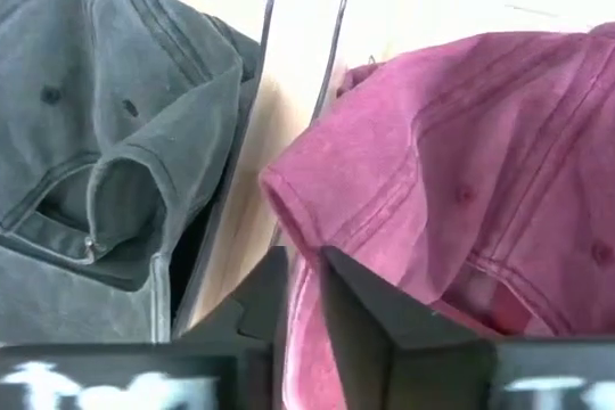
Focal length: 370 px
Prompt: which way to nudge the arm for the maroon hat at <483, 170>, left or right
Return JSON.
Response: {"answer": "right"}

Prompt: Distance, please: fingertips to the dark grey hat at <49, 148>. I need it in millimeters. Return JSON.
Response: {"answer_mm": 157}

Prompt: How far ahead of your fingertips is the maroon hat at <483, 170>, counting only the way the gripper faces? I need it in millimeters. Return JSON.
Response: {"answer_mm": 39}

